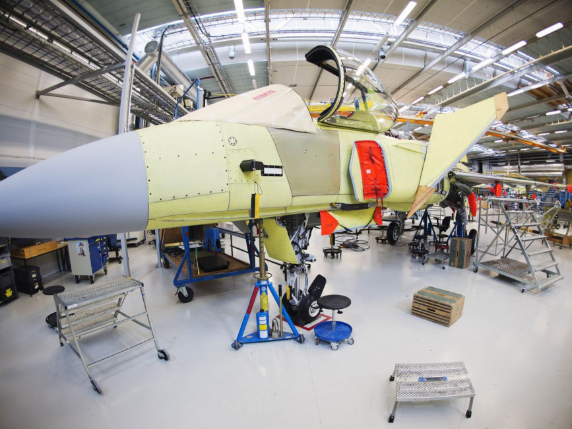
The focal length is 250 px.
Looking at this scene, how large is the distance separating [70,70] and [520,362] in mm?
8845

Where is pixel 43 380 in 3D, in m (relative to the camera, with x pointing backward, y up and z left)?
(-2.84, -1.91, 2.80)

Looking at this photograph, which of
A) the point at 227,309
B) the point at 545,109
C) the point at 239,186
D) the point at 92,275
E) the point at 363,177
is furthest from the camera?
the point at 545,109

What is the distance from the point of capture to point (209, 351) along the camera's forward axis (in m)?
3.33

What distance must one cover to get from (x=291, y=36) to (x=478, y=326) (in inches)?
378

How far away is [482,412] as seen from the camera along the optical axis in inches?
95.9

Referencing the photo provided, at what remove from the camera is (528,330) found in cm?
386

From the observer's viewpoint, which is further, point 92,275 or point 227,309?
point 92,275

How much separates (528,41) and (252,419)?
41.0 ft

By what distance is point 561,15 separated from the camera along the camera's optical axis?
7876mm

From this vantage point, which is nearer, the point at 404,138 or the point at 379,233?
the point at 404,138

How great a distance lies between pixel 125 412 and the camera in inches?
95.2

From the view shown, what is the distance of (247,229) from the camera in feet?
14.5

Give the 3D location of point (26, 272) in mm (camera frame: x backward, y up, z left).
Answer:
(-5069, -1191, 5378)

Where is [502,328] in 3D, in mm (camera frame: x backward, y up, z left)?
(-3910, -1733, -3290)

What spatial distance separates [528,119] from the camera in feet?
57.7

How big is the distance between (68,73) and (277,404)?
6.91 m

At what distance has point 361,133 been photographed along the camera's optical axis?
3.57 metres

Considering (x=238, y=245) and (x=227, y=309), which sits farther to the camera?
(x=238, y=245)

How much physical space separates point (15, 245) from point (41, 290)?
1206 mm

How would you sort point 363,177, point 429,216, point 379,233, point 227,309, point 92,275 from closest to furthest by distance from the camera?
1. point 363,177
2. point 227,309
3. point 92,275
4. point 429,216
5. point 379,233

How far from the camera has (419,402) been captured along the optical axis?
255 centimetres

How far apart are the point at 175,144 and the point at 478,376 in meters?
4.03
